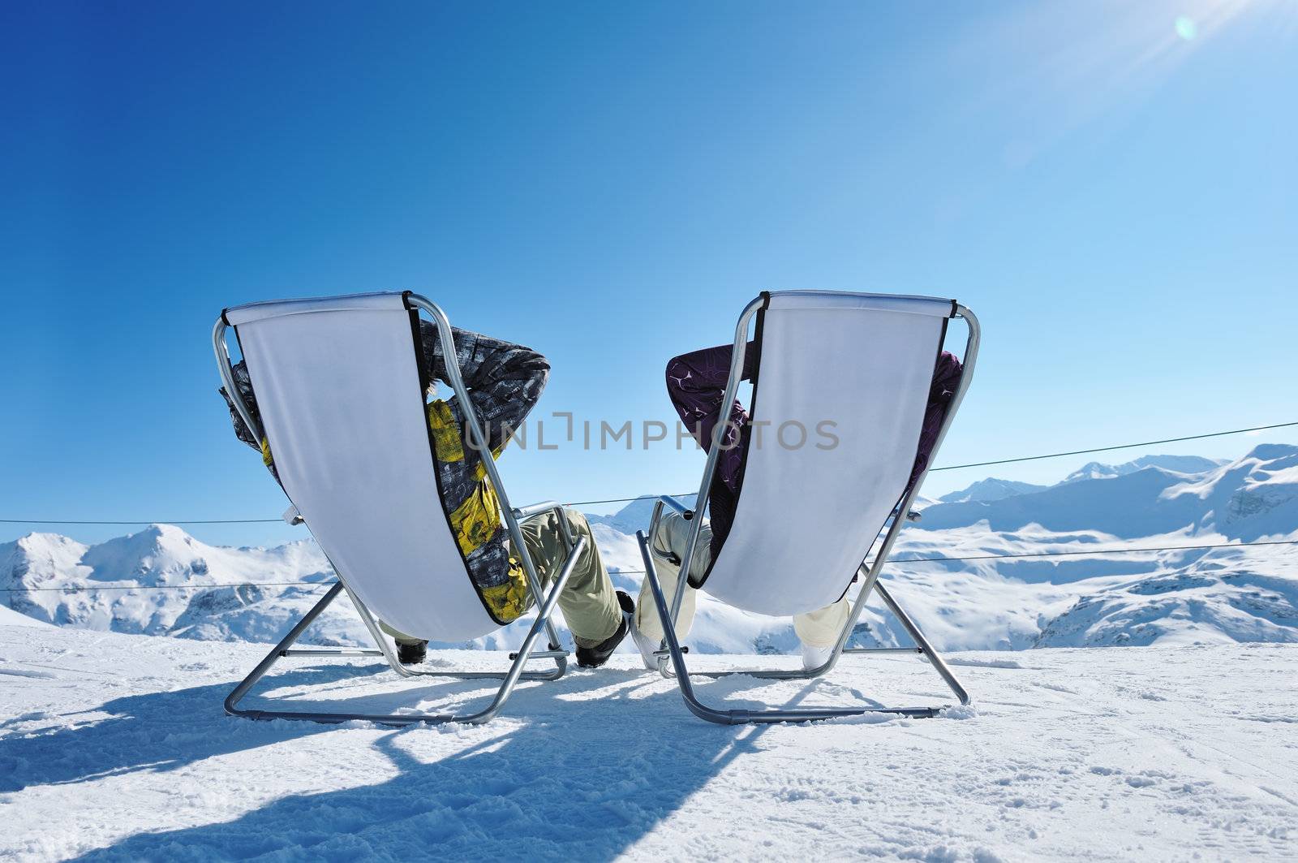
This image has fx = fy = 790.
distance camera the folding lounge chair at [813, 482]
In meters, please.
Answer: 1.97 m
What is the true 3D distance from the folding lounge chair at [813, 482] to the chair backrest at [360, 452] (meters)?
Answer: 1.11 m
Estimate the camera's range to the person in yellow jacket at [478, 501]. In meters, please.
Answer: 2.00 m
does the chair backrest at [360, 452] sit further than 1 m away from the lens
Answer: yes
Could you estimate how far the point at [875, 464] is from the camera (meters)?
Answer: 1.96 m
Quick one: depth of the point at [891, 342] (meters)?
Answer: 1.85 m
For the log: distance between the person in yellow jacket at [478, 501] and the point at [891, 342] (meters)?
Answer: 1.09 m
